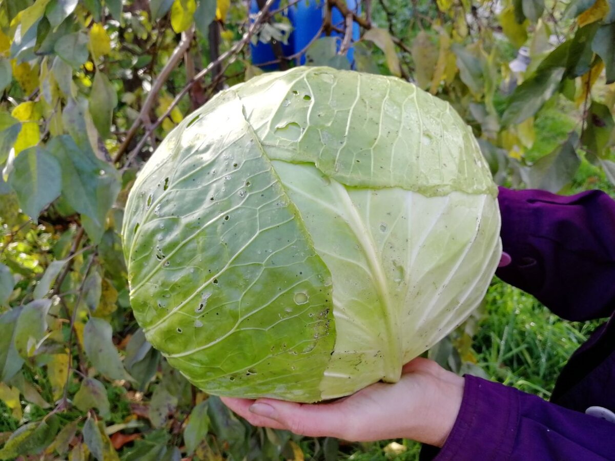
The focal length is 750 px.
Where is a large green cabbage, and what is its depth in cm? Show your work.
Location: (310, 233)
Edge pixels: (132, 300), (489, 171)
Span in pixels = sqrt((489 - 132)^2 + (300 - 171)^2) = 380 px
Physical span: about 28.5 cm
Depth = focal length * physical span / span in pixels = 750 * 28.5 / 380 = 56.2 cm
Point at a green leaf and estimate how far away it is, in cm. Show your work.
Location: (85, 184)
Edge pixels: (64, 134), (104, 229)
Span in pixels = sqrt((104 - 64)^2 + (229 - 134)^2) = 103 px
Physical span: about 8.1 cm
Depth = focal length * physical span / span in pixels = 750 * 8.1 / 103 = 59.0 cm
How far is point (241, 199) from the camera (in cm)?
54.4
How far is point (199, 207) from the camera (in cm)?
55.6
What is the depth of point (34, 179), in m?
0.56
